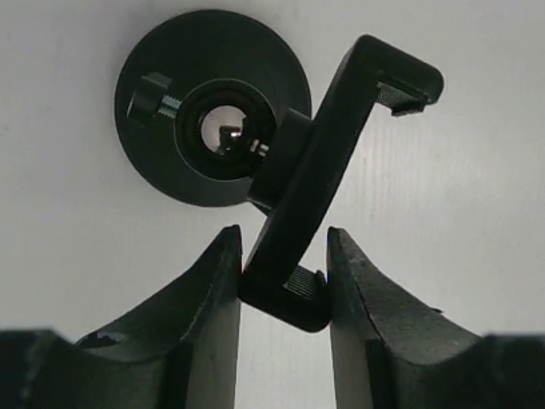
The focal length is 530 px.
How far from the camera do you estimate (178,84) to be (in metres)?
0.287

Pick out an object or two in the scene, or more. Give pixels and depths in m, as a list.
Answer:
- phone stand (290, 163): 0.125 m

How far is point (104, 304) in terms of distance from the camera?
0.333m

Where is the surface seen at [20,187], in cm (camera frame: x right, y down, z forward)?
(-14.8, -1.0, 31.3)

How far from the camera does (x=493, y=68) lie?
321 millimetres

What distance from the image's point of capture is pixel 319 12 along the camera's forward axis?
0.304 m

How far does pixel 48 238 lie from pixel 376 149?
0.207 metres

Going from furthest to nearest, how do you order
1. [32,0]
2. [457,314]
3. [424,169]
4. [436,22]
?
[457,314]
[424,169]
[436,22]
[32,0]

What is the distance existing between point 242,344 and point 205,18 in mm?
204

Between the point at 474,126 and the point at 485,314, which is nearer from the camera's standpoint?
the point at 474,126

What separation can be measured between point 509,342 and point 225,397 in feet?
0.250

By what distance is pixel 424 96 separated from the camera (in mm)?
128

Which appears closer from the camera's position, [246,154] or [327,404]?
[246,154]

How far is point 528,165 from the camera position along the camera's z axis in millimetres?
337

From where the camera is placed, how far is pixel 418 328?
78 mm

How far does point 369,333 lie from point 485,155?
0.947ft

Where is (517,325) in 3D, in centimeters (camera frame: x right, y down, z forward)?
(17.0, 8.4, 35.9)

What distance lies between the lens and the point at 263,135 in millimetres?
131
